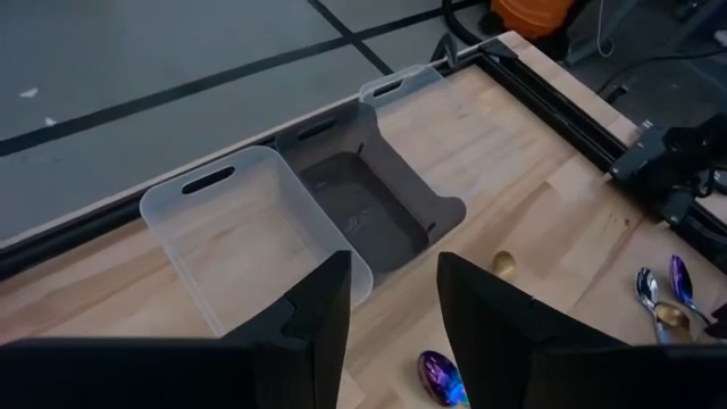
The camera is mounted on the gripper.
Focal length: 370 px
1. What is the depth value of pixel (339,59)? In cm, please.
Roughly 196.5 cm.
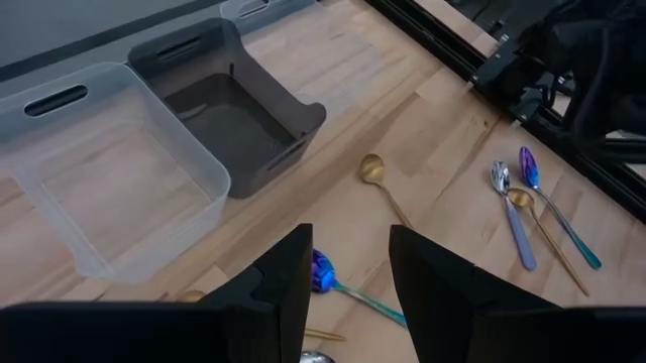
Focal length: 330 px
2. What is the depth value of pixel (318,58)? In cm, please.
Roughly 53.2 cm.
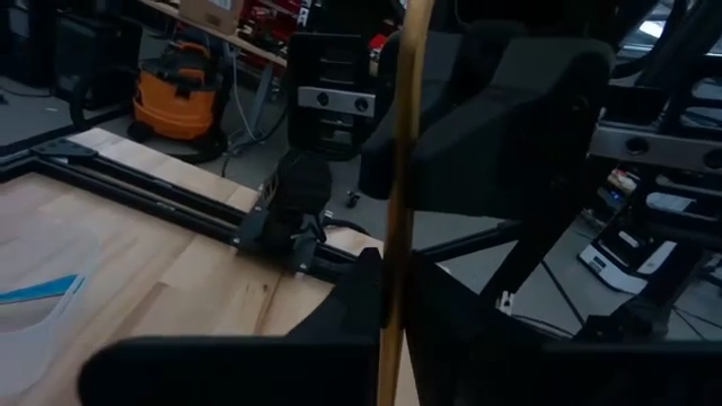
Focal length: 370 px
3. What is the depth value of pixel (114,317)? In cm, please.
Roughly 39.6 cm.
